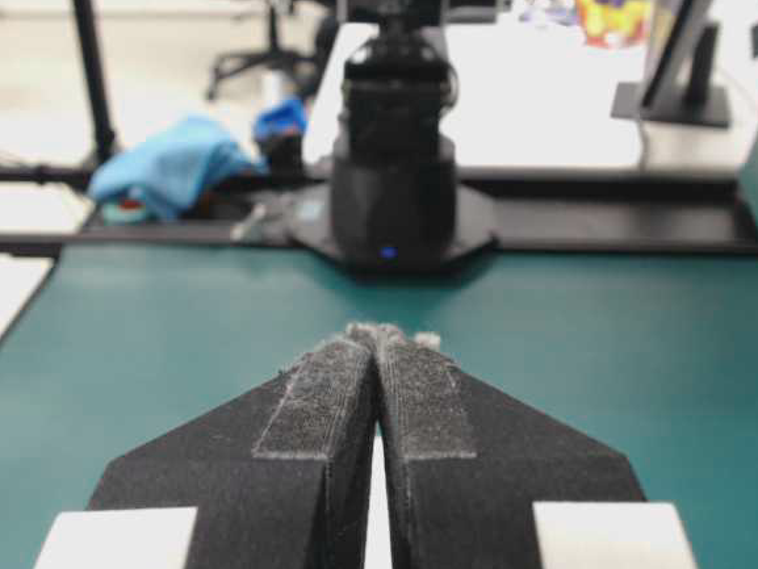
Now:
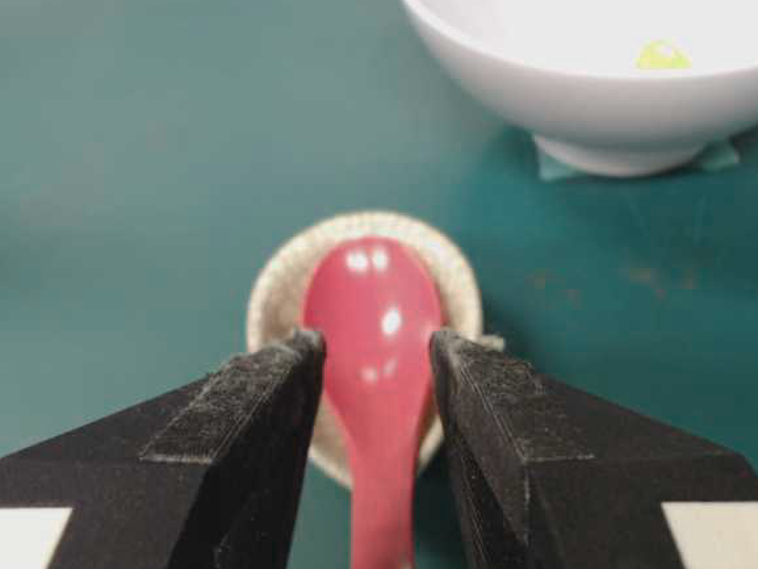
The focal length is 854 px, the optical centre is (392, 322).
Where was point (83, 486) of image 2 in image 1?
on the gripper
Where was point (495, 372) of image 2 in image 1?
on the gripper
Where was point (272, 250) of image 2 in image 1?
out of view
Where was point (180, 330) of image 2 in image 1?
out of view
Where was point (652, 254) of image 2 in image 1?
out of view
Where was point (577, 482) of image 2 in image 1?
on the gripper
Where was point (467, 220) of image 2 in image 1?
out of view
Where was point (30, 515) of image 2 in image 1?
on the gripper
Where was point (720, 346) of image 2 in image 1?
out of view
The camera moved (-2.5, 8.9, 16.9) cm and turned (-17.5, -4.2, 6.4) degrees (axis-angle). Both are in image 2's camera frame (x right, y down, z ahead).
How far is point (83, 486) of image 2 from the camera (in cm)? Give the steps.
Same point in image 1: it moves with the camera, so can't triangulate
Depth ≈ 8.9 cm
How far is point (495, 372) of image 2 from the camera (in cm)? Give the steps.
Same point in image 1: it moves with the camera, so can't triangulate
Depth ≈ 13.4 cm
